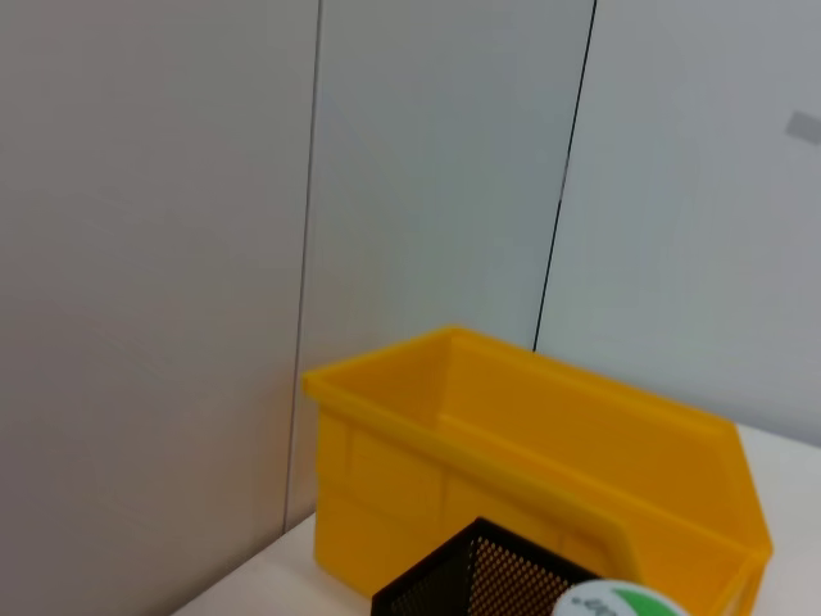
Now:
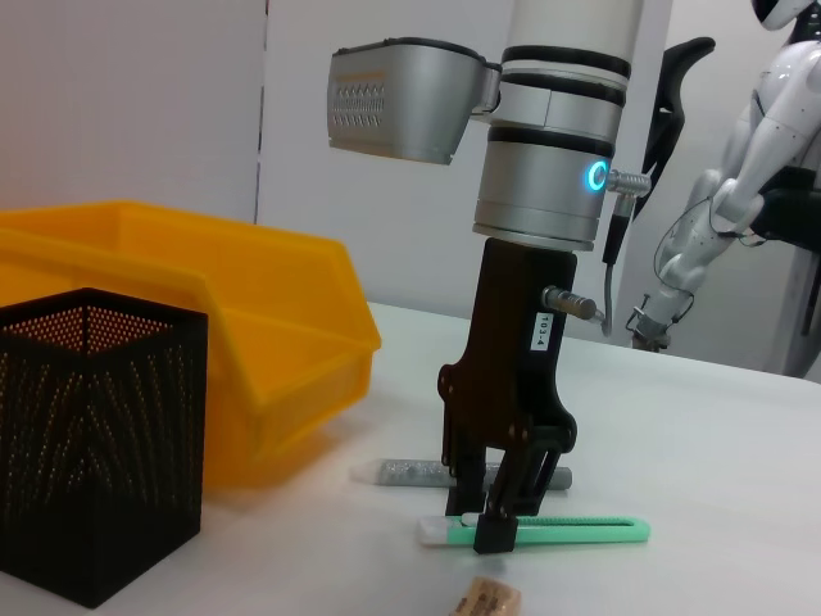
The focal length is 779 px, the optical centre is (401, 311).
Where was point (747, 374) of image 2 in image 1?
out of view
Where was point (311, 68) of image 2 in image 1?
[627, 139]
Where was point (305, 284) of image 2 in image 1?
[678, 464]
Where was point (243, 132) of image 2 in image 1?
[544, 209]
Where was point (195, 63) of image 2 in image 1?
[514, 148]
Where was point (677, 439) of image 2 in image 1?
out of view
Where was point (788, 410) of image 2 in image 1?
out of view
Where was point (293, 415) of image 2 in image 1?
out of view
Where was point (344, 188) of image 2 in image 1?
[652, 272]
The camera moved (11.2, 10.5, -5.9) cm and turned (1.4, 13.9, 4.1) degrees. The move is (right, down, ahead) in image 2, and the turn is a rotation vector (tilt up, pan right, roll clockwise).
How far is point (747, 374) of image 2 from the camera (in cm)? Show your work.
Match in image 1: out of view, so can't triangulate
Estimated depth ≈ 72.3 cm
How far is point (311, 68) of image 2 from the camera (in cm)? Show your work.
Match in image 1: (627, 139)
Lens distortion: small
Without the rotation = (627, 139) rotated by (-1.4, -13.9, -4.1) degrees = (420, 156)
Disparity in x = 420 - 311 = 109 px
Pixels from centre = 420 - 401 = 19 px
Depth = (focal length × move right - pixels from centre × move ahead) / disparity = (779 × 11.2 - 19 × (-5.9)) / 109 = (8724.8 - (-112.1)) / 109 = 8836.9 / 109 = 81.1 cm
